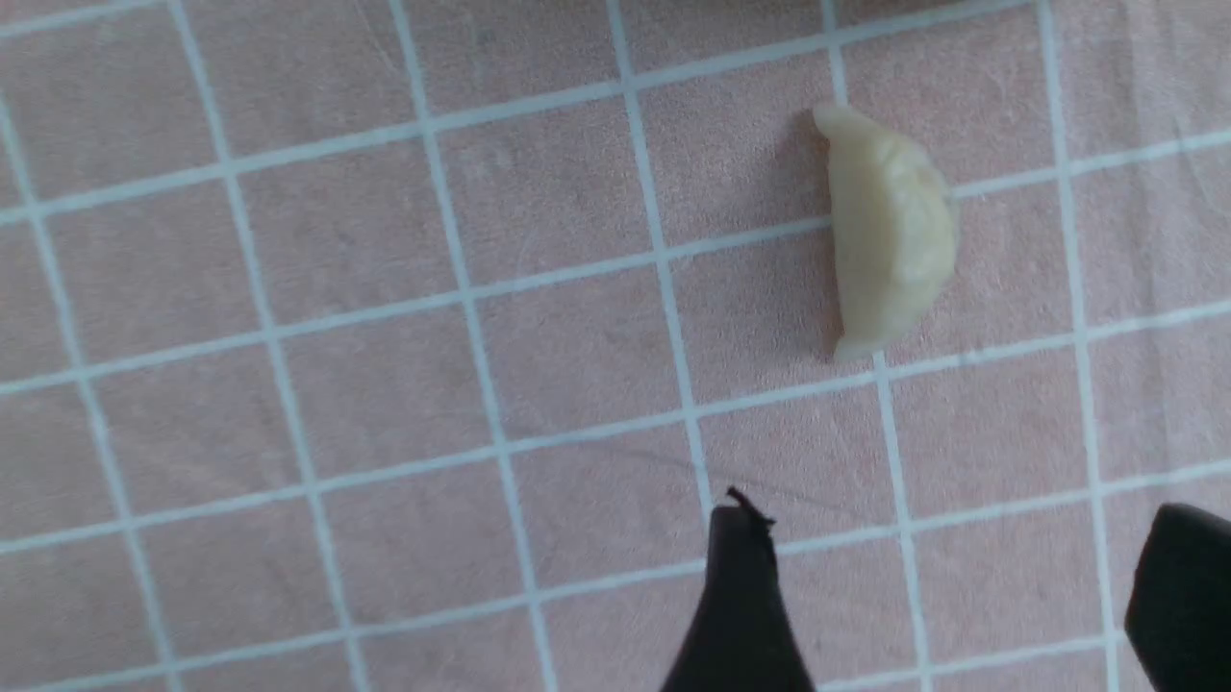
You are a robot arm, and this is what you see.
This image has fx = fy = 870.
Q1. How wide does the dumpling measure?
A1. 1.1 in

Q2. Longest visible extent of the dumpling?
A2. 1.9 in

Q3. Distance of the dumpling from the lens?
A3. 7.7 in

